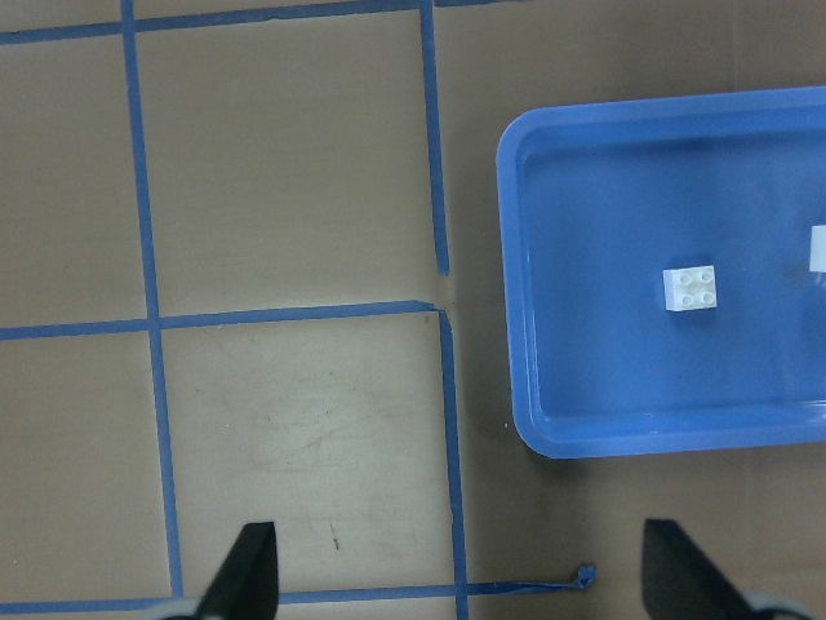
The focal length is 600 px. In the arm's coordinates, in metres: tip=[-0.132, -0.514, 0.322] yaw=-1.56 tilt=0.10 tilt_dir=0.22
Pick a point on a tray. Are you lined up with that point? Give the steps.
Tray: at (605, 233)
Spot straight below the gripper: (444, 375)
Gap right in the picture ~ 0.132 m
Gap up in the picture ~ 0.112 m
Picture right, in the arm's axes = (cos(yaw), sin(yaw)) = (cos(-1.56), sin(-1.56)) = (0.011, -1.000)
Picture up, in the arm's axes = (-sin(yaw), cos(yaw)) = (1.000, 0.011)
Move = gap right * picture right + gap up * picture up = 0.132 * (0.011, -1.000) + 0.112 * (1.000, 0.011) = (0.113, -0.131) m
Goal = tip + move = (-0.132, -0.514) + (0.113, -0.131) = (-0.019, -0.645) m
Length of the move = sqrt(0.113**2 + (-0.131)**2) = 0.173 m
Lined up (within 0.02 m)? 0.173 >= 0.02, so no
